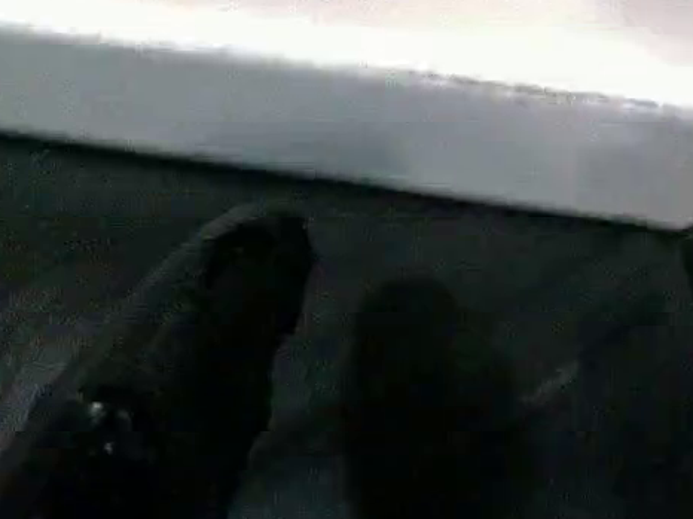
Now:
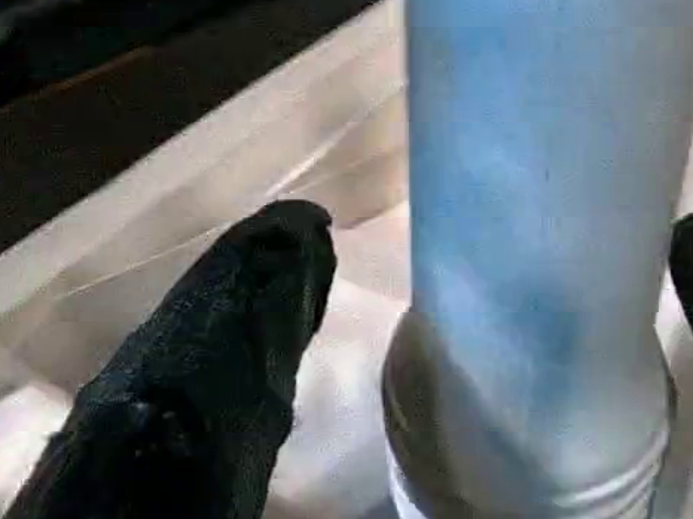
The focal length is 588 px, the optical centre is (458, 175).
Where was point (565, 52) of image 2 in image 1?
out of view
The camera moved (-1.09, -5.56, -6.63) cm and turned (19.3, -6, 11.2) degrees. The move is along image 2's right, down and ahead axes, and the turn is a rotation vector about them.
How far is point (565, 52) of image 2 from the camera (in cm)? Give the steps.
Match in image 1: out of view, so can't triangulate
Depth by eye: about 6.5 cm
